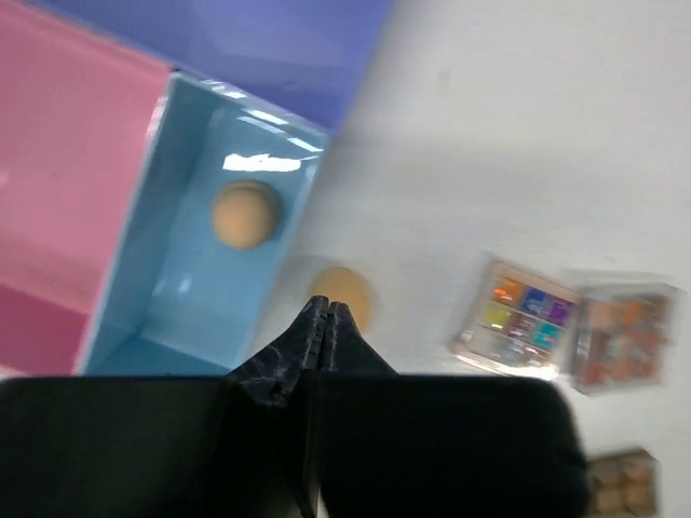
Input: Would the blue tray near (186, 296) get closer to the centre if the camera's view shifted left?
Output: yes
Input: From the wrist camera's view, on which side of the gripper, left or right, could another object sit while sharing the multicolour palette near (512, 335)'s side?
Output: right
Input: With the camera turning leftward, would whatever is at the centre of the current view leave the shot later or earlier than the multicolour palette?
Output: later
